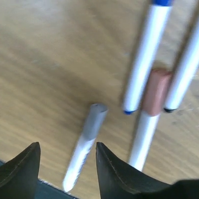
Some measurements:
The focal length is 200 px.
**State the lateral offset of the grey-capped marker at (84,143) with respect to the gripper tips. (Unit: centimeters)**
right by 1.4

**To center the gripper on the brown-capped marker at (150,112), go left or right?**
right

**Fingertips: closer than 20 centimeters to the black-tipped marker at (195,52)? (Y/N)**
Y

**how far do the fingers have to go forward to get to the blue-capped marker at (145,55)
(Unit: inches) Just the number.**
0.8

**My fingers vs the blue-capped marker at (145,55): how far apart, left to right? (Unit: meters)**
right by 0.047

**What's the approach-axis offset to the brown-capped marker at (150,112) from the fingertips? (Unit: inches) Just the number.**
0.5

